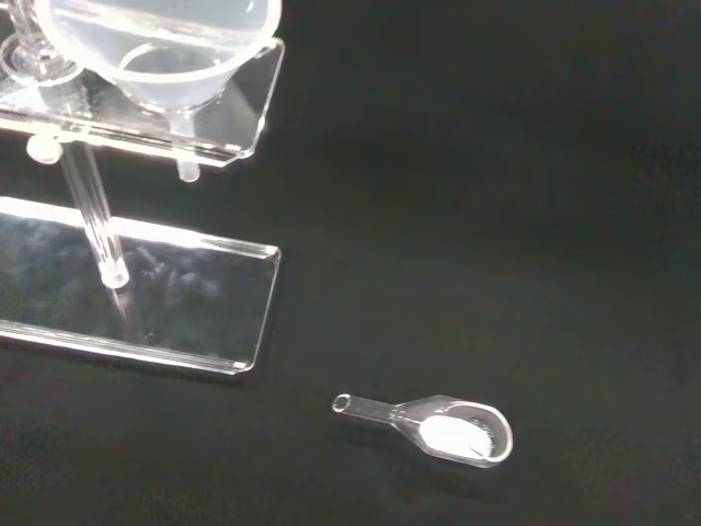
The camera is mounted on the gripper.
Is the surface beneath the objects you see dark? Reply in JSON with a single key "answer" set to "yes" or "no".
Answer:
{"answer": "yes"}
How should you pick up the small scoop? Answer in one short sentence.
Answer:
Grip it gently by its narrow handle and keep it level so the white contents don't spill.
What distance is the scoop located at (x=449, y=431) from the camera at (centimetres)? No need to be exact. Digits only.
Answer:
40
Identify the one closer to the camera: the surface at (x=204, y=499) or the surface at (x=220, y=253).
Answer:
surface at (x=204, y=499)
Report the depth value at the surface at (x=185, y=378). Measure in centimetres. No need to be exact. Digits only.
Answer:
41
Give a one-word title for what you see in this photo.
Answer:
Labware
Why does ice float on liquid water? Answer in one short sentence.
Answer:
Ice floats because it is less dense than liquid water.
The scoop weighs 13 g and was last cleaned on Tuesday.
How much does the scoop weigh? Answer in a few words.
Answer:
13 g
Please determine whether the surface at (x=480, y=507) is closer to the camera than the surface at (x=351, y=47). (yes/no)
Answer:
yes
